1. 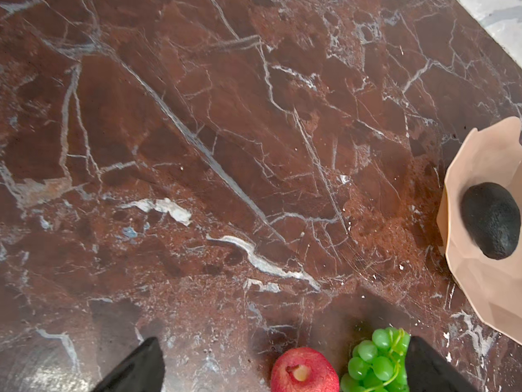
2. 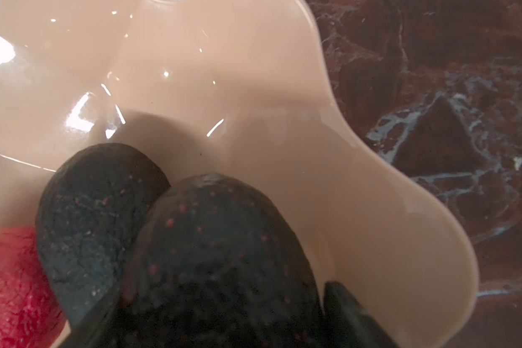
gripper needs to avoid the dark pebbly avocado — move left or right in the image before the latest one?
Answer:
Left.
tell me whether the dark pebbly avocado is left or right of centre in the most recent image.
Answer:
Left.
